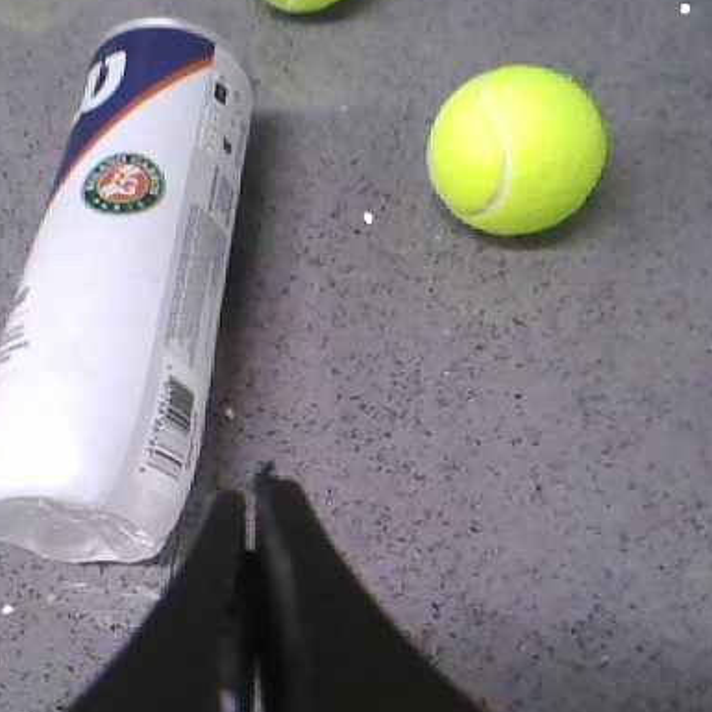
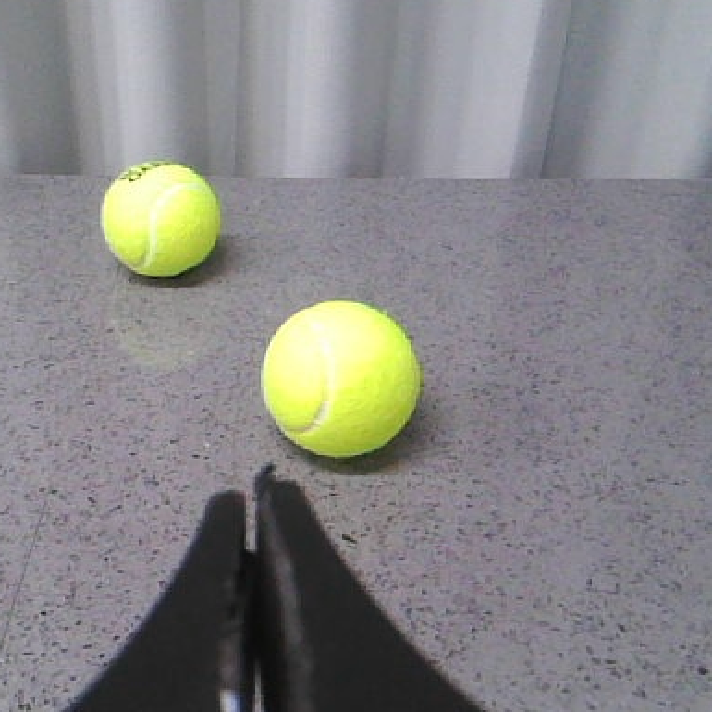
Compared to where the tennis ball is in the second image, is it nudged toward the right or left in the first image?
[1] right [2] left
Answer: [1] right
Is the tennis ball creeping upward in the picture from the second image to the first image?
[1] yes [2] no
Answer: [1] yes
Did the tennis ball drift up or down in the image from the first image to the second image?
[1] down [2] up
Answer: [1] down
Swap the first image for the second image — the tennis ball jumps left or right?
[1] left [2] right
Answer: [1] left
